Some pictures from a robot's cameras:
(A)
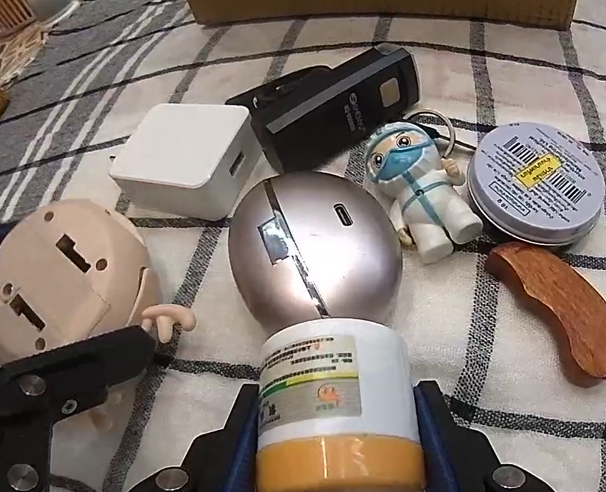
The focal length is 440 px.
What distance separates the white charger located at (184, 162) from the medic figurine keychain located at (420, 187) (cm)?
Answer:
8.7 cm
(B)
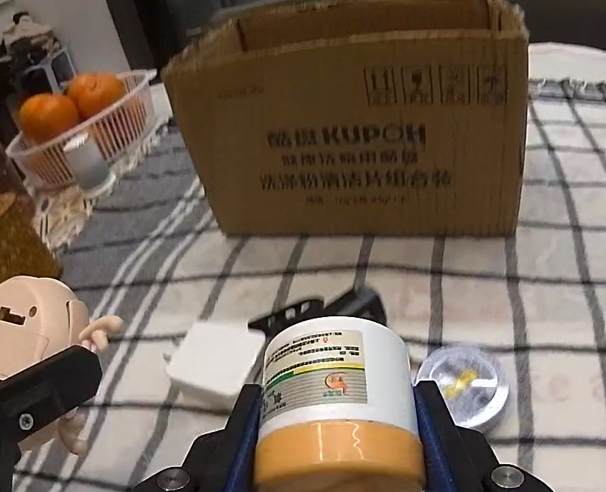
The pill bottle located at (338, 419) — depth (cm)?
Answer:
8.4 cm
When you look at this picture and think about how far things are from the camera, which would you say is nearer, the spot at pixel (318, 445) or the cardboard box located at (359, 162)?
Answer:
The spot at pixel (318, 445)
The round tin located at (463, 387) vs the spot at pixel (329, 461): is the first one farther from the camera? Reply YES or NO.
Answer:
YES
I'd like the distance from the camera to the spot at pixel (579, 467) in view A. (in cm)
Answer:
9.7 cm
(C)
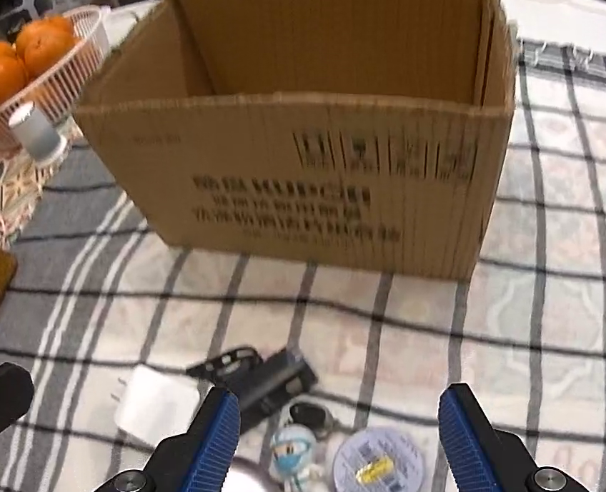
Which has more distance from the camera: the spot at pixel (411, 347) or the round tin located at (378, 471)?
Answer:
The spot at pixel (411, 347)
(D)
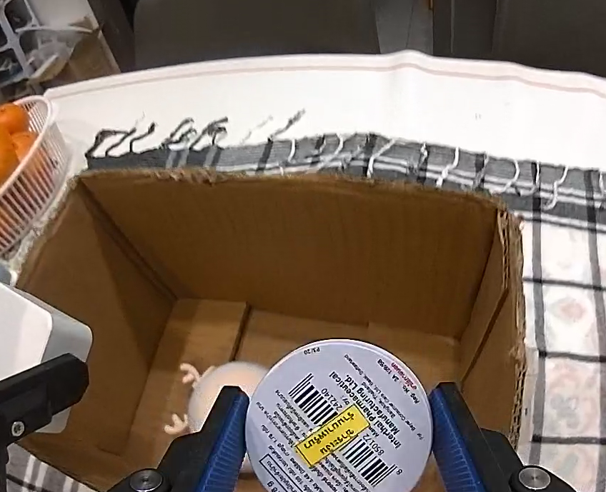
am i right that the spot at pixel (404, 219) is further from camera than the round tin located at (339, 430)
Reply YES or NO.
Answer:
YES
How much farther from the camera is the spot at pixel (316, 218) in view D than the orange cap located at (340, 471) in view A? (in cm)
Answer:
13.1 cm
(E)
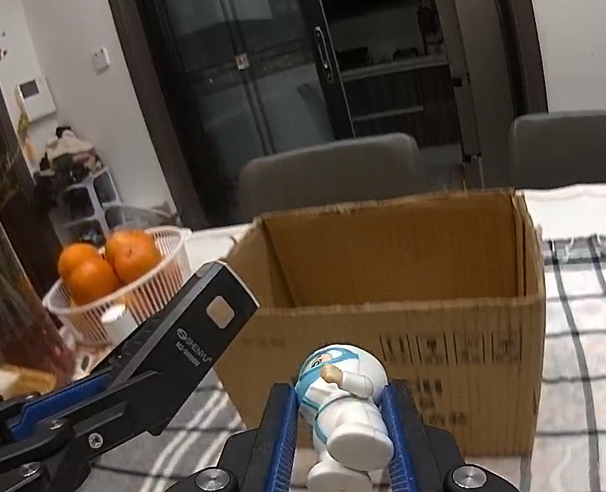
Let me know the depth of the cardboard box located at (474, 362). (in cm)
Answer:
23.1 cm
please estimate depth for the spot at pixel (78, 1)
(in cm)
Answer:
156.9 cm
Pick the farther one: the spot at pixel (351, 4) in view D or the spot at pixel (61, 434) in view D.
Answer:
The spot at pixel (351, 4) in view D
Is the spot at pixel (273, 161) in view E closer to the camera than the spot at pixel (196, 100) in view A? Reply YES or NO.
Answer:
NO
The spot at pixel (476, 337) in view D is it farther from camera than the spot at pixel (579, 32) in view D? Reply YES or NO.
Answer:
NO
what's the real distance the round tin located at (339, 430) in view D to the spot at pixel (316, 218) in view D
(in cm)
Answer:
12.1 cm
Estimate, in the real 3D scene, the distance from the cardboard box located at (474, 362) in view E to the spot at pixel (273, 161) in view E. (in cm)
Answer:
67.4 cm
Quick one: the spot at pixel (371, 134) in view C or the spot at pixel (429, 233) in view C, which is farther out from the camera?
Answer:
The spot at pixel (429, 233) in view C
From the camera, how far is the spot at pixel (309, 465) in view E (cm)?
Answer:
32.1 cm
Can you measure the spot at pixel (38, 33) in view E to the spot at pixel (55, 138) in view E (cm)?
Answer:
55.2 cm
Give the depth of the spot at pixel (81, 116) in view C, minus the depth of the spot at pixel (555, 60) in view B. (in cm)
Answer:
-33.5 cm
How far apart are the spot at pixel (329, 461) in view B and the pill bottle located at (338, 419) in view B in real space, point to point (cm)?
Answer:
0.9 cm
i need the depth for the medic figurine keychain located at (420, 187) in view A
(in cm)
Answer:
13.6 cm
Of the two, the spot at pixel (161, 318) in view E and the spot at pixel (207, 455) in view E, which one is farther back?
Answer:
The spot at pixel (207, 455) in view E
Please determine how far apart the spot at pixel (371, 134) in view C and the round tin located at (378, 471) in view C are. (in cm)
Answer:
16.8 cm
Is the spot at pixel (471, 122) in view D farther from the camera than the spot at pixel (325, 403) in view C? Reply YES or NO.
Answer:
YES
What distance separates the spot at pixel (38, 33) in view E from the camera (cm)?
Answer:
169.5 cm
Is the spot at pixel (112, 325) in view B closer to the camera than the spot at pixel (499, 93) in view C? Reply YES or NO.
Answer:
YES
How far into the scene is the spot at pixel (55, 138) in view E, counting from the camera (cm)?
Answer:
188.4 cm
